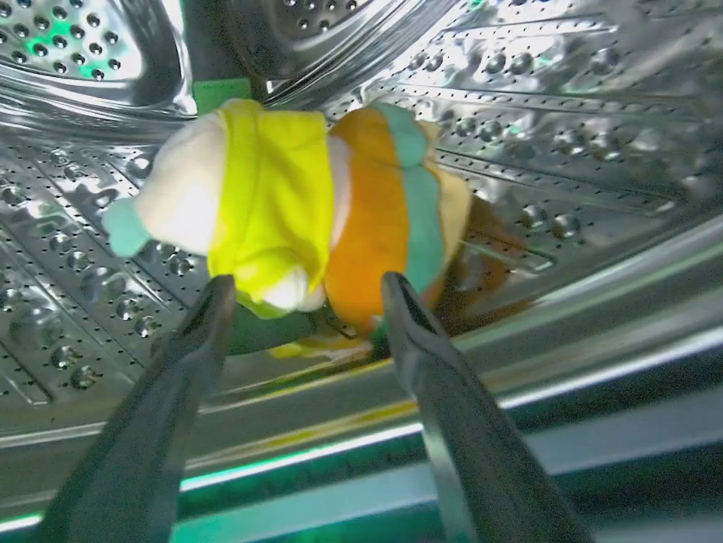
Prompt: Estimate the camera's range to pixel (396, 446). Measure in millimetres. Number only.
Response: 107

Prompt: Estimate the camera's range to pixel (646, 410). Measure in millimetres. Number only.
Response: 93

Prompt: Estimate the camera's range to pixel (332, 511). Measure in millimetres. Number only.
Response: 104

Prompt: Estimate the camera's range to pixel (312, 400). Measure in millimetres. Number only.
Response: 120

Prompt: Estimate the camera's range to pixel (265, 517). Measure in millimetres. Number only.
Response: 103

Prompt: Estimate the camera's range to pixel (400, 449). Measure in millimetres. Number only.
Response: 107

